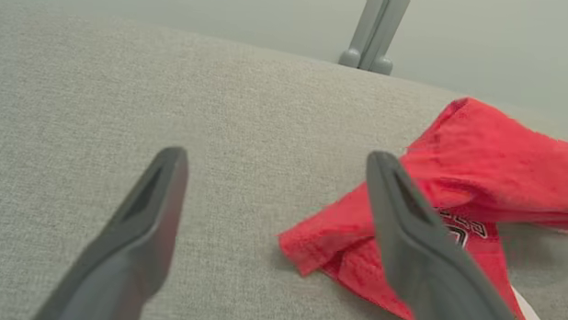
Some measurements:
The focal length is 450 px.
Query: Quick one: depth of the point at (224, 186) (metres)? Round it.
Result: 0.30 metres.
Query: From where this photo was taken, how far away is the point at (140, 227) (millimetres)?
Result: 80 millimetres.
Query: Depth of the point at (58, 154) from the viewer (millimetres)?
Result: 286 millimetres.
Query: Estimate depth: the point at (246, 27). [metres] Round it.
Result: 0.86 metres.
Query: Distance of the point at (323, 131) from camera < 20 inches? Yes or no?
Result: Yes.
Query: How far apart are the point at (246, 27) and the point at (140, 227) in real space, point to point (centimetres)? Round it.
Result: 82 centimetres.
